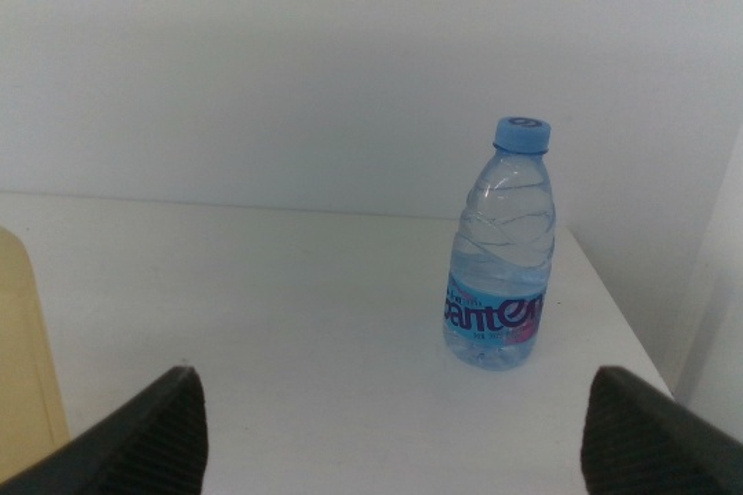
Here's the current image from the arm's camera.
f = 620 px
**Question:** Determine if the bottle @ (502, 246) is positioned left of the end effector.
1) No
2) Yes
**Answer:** 1) No

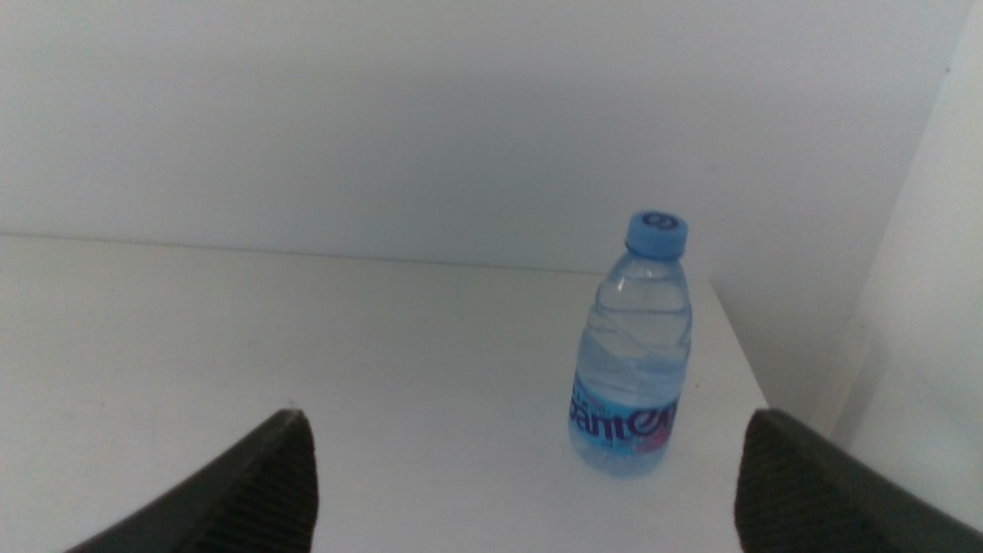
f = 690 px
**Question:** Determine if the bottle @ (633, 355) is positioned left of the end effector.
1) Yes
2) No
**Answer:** 2) No

